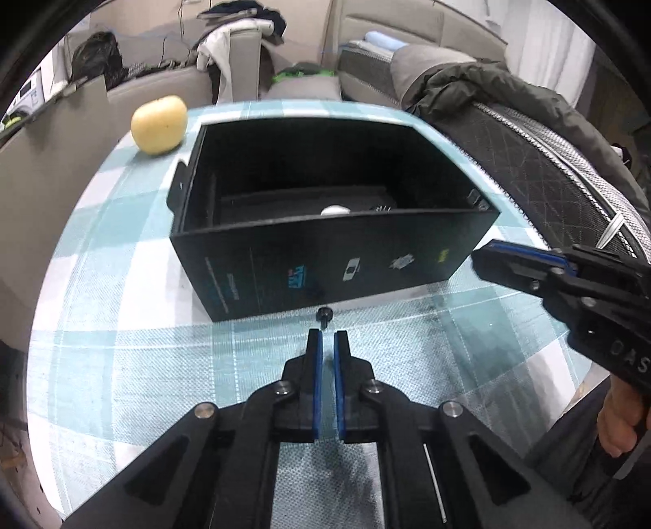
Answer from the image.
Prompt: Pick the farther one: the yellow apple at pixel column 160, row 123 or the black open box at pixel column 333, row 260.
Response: yellow apple

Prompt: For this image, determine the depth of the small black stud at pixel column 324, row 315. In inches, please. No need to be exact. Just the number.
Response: 6

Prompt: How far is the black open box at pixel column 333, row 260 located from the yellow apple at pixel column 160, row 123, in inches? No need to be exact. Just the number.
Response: 10

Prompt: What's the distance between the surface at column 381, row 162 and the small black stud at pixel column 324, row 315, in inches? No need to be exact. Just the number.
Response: 6

